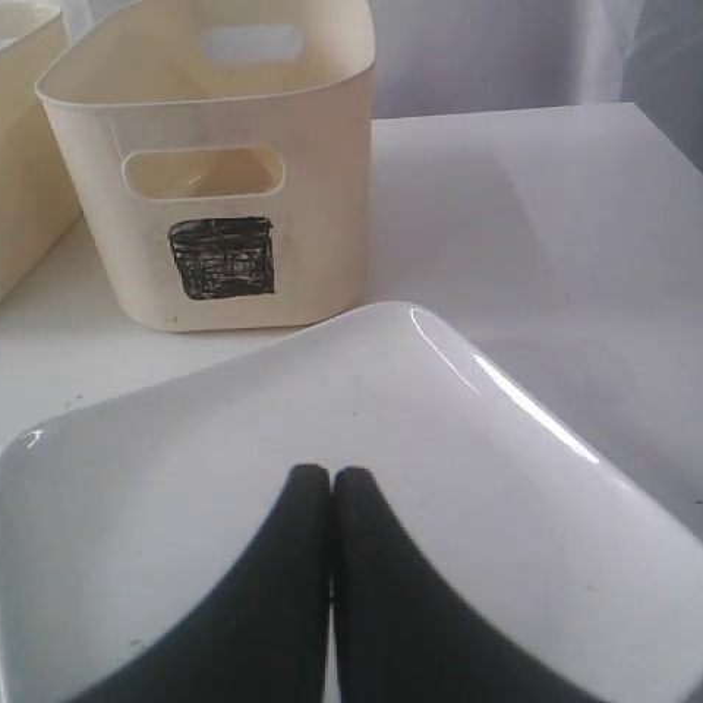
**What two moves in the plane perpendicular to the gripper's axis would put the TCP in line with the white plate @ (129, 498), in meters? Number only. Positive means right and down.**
(-0.086, 0.116)

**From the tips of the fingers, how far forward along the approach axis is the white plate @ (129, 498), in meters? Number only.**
0.177

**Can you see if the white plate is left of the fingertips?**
yes

